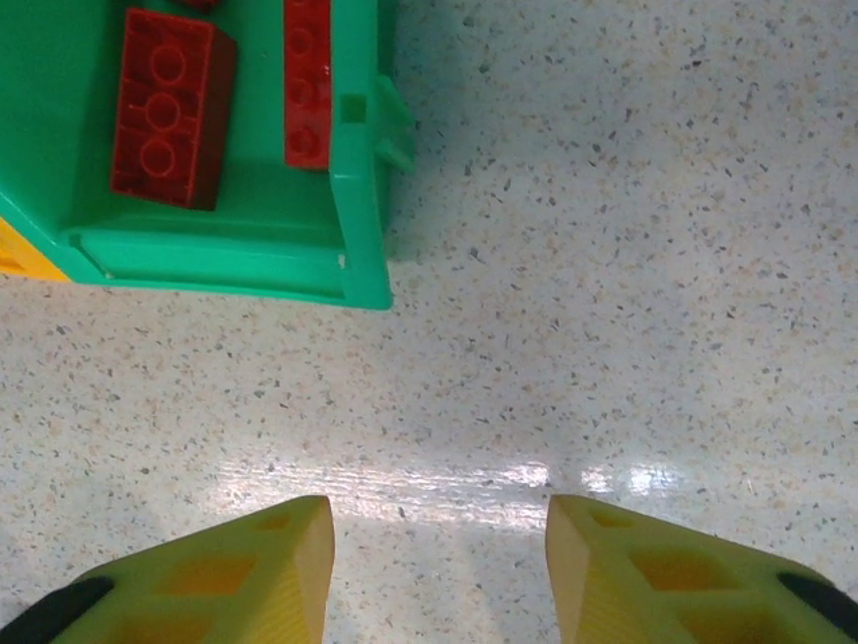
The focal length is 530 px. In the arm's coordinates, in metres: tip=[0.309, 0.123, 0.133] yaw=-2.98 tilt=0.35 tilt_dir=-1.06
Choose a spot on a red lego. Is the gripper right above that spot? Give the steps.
Red lego: at (177, 59)
Where the gripper would land: (474, 374)
Gap right in the image: about -0.102 m
Gap up in the image: about 0.118 m
Image right, in the arm's axes = (cos(yaw), sin(yaw)) = (cos(-2.98), sin(-2.98)) = (-0.987, -0.161)
Image up, in the arm's axes = (-sin(yaw), cos(yaw)) = (0.161, -0.987)
Move = gap right * image right + gap up * image up = -0.102 * (-0.987, -0.161) + 0.118 * (0.161, -0.987) = (0.120, -0.100) m
Target = tip + move = (0.309, 0.123) + (0.120, -0.100) = (0.429, 0.023) m
Distance to move = sqrt(0.120^2 + (-0.100)^2) = 0.156 m
Lined up (within 0.02 m)? 0.156 >= 0.02, so no
